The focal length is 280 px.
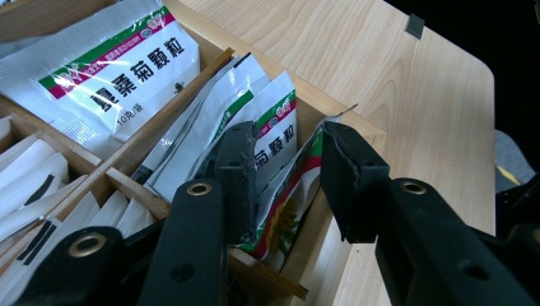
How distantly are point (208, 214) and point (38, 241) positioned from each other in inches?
1.78

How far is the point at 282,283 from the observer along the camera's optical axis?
8.1cm

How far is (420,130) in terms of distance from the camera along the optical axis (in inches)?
9.84

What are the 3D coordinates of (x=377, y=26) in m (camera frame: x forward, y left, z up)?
(0.315, -0.123, 0.146)

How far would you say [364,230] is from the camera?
78 mm

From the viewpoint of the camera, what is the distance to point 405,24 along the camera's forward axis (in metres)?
0.337

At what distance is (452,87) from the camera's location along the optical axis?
0.300 meters

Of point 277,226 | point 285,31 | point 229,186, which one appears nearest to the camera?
point 229,186

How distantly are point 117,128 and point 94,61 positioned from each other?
0.082ft

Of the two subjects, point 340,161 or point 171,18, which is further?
point 171,18

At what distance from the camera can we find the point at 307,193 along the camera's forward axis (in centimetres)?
11.0

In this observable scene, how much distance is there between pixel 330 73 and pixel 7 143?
0.225m

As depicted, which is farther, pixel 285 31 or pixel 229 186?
pixel 285 31

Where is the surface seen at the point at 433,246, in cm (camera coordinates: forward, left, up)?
(5.2, -3.1, -1.8)

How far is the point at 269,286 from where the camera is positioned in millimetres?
83

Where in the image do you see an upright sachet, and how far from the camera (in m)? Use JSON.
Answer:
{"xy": [291, 211], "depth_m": 0.104}

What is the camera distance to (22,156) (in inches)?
3.24

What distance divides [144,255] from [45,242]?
0.027 m
